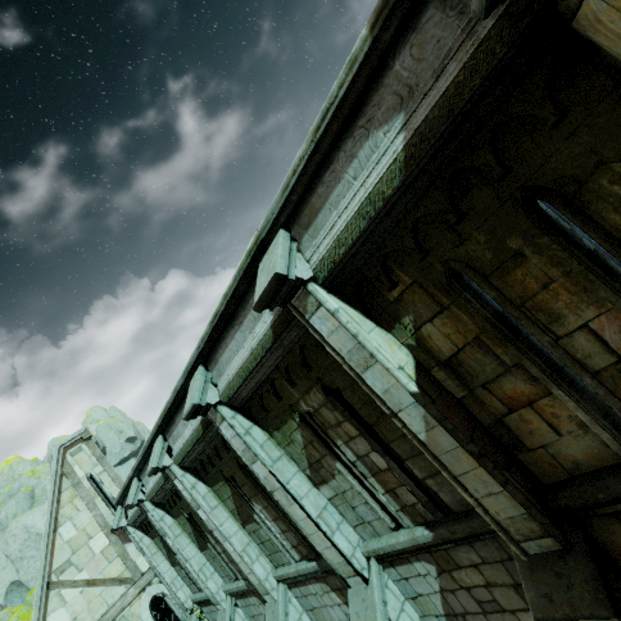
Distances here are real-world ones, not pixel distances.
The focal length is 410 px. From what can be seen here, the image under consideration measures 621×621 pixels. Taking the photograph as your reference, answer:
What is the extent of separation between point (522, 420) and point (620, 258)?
194 centimetres

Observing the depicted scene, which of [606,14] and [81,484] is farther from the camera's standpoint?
[81,484]

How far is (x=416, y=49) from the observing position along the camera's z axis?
362cm

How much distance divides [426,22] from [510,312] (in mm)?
2712

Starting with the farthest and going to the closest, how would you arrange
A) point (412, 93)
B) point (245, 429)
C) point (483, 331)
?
point (245, 429), point (483, 331), point (412, 93)

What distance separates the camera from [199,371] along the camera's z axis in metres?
7.50

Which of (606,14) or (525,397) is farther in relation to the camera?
(525,397)

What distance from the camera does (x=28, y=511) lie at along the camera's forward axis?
26702mm

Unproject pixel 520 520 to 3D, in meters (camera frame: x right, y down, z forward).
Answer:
(2.24, 2.26, 4.67)

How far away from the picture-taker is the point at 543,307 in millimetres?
4051

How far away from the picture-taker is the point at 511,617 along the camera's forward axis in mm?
5712

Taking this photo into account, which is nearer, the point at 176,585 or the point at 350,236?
the point at 350,236

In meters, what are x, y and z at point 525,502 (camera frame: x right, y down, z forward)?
(2.21, 1.99, 4.51)

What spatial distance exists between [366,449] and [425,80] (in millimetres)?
4794

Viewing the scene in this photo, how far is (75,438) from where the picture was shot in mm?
16184

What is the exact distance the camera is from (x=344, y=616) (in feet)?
27.6

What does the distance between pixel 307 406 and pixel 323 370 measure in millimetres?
871

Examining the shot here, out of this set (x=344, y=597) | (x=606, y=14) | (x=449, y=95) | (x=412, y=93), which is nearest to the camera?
(x=606, y=14)

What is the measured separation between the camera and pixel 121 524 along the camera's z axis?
14807 millimetres

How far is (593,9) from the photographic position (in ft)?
9.20

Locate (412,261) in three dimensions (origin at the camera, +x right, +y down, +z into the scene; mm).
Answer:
(1090, -543, 4581)

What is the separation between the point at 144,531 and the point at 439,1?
17527mm

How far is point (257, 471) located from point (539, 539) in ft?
14.7
